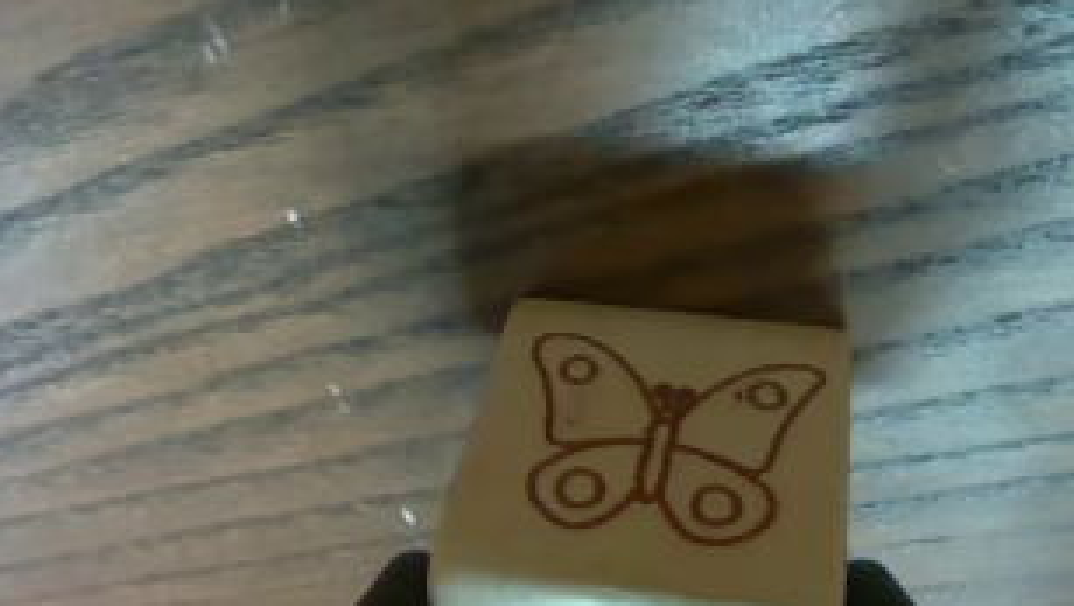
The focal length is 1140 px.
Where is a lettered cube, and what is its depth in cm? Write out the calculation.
Position in the image: (641, 544)
Edges: (444, 524), (840, 568)
Apparent size = √((840 − 444)² + (568 − 524)²) = 398 px
Real size ≈ 3.0 cm
Distance from the camera = focal length × real size / apparent size = 1140 × 3.0 / 398 = 8.6 cm
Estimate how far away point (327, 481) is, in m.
0.130
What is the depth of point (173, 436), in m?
0.128
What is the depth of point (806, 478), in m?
0.090
